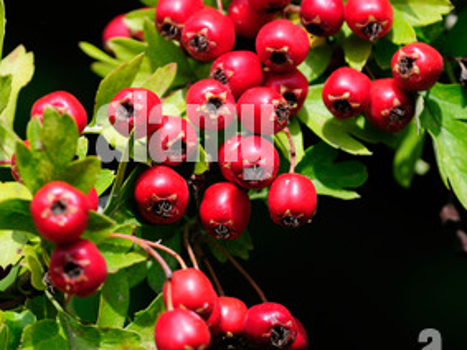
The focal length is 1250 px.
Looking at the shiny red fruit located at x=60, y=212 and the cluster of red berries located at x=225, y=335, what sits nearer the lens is the shiny red fruit.
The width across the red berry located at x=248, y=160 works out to 0.9 centimeters.
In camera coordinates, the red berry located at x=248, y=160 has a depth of 22.5 centimeters.
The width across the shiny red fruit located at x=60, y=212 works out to 1.0 centimeters.
